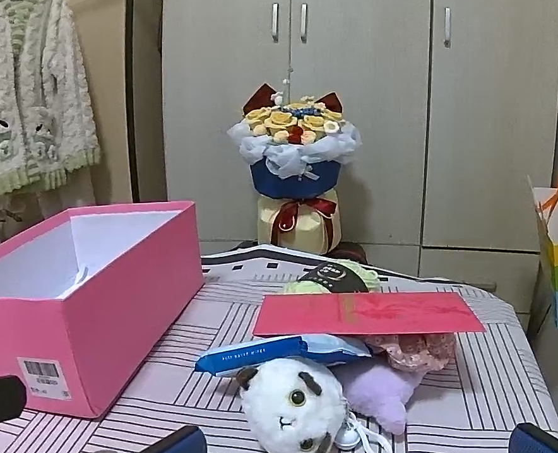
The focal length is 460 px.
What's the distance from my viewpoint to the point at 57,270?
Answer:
59.3 cm
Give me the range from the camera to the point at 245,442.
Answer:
32.6 cm
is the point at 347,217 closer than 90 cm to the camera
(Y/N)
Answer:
N
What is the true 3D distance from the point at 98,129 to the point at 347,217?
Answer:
84.0 cm
